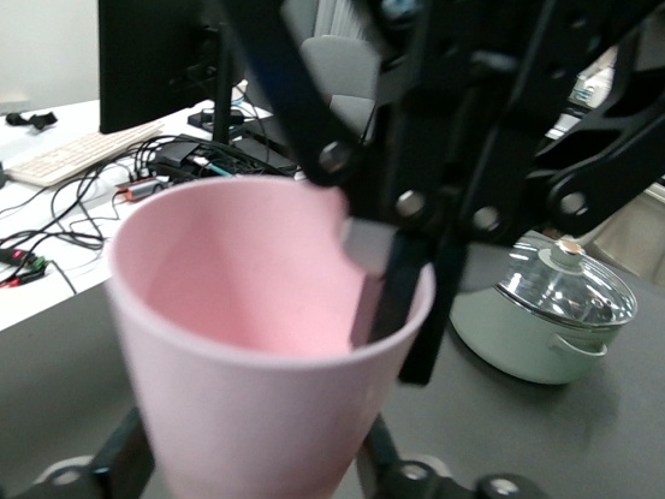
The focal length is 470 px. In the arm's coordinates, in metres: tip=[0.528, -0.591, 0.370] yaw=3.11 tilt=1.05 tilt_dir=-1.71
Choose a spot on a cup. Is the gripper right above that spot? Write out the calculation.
Cup: at (245, 337)
Where the gripper would land: below the image
Error right in the image ≈ -0.008 m
Error up in the image ≈ 0.019 m
Image right, in the arm's axes = (cos(yaw), sin(yaw)) = (cos(3.11), sin(3.11)) = (-1.000, 0.032)
Image up, in the arm's axes = (-sin(yaw), cos(yaw)) = (-0.032, -1.000)
Move = error right × image right + error up × image up = -0.008 × (-1.000, 0.032) + 0.019 × (-0.032, -1.000) = (0.007, -0.019) m
Goal = tip + move = (0.528, -0.591) + (0.007, -0.019) = (0.535, -0.610) m
Distance to move = √(0.007² + (-0.019)²) = 0.02025 m
Lined up (within 0.02 m)? 0.02025 ≥ 0.02, so no
